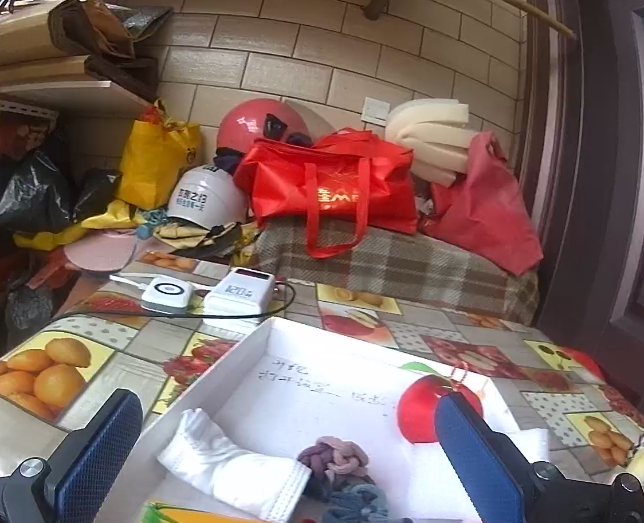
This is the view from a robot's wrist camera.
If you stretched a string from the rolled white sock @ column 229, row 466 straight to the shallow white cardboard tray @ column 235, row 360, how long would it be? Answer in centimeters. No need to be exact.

12cm.

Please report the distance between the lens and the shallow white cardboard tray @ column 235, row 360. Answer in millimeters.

279mm.

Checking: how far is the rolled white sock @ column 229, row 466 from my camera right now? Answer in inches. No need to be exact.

6in.

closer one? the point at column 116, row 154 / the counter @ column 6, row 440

The counter @ column 6, row 440.

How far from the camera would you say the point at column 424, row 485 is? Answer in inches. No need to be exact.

8in.

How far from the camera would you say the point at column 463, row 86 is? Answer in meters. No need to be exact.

1.07m.

